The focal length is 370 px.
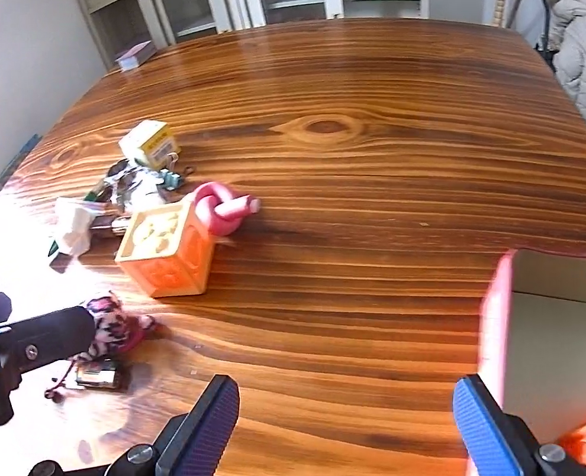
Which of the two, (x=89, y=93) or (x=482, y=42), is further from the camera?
(x=89, y=93)

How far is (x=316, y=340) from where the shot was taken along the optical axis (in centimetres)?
23.2

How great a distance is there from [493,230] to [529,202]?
56mm

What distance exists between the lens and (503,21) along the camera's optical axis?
1374mm

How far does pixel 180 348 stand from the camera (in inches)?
9.82

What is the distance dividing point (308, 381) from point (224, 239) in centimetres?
14.6

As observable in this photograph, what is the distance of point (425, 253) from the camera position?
0.258m

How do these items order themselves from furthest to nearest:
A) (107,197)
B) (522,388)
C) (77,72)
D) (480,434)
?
(77,72) → (107,197) → (522,388) → (480,434)

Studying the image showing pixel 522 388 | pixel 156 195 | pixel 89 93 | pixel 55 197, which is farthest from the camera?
pixel 89 93

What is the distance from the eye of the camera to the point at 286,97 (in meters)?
0.452

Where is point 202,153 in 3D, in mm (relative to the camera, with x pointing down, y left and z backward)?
(-98, 106, -404)

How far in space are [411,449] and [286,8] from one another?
1745 mm

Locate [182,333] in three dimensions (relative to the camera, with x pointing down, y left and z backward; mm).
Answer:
(69, 85, -257)

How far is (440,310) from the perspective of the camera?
0.742ft

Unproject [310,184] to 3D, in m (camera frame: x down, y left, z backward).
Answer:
(-0.049, -0.015, -0.331)

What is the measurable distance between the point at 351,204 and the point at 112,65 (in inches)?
74.94

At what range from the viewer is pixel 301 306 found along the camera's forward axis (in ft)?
0.824

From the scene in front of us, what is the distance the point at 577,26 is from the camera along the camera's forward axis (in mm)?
1043

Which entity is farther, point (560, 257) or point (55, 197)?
point (55, 197)

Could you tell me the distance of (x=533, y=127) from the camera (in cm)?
33.8

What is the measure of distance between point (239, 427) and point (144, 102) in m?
0.550

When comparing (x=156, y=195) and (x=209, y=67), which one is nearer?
(x=156, y=195)

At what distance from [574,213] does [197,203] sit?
1.116ft
